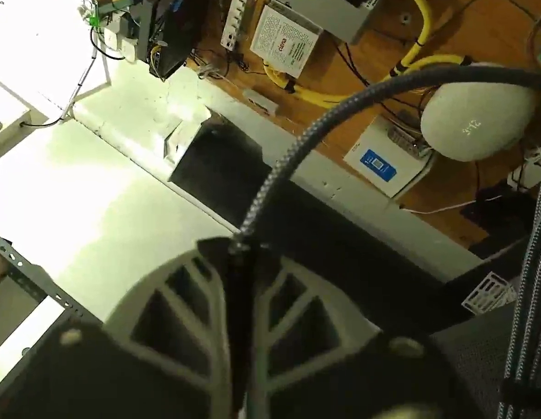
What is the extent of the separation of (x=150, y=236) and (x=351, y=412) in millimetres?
1806

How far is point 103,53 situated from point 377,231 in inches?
52.05

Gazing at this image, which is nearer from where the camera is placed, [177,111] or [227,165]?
[227,165]

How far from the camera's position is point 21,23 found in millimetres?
1948

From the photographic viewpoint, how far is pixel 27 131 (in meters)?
1.83

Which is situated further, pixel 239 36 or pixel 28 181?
pixel 28 181

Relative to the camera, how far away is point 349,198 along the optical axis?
1.74m

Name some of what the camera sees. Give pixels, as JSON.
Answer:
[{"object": "grey braided cord", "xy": [296, 162]}]

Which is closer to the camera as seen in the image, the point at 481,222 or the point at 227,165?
the point at 481,222

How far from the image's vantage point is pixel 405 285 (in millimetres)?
1756

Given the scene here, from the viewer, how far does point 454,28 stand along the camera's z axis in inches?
39.91

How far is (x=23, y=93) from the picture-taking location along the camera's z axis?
1860mm

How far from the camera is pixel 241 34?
1271mm

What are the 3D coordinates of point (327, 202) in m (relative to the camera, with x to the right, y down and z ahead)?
(0.231, -0.022, 1.810)

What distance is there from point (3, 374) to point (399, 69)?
1390 mm

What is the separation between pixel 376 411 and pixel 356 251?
1.73 meters

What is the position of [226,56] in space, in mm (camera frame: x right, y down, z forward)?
(-140, -502, 1424)

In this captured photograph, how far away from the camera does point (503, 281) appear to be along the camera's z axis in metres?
1.56
